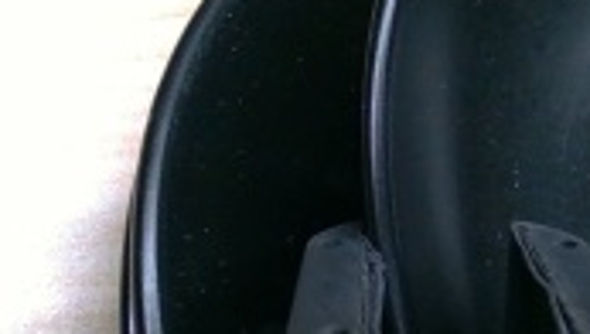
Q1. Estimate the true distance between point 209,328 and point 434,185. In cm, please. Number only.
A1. 4.8

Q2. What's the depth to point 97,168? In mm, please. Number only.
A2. 143

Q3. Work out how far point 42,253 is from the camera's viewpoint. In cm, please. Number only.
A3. 13.0

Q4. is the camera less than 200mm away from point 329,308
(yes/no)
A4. Yes

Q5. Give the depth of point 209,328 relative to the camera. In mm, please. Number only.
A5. 88

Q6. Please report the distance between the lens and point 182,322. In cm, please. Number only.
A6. 8.7

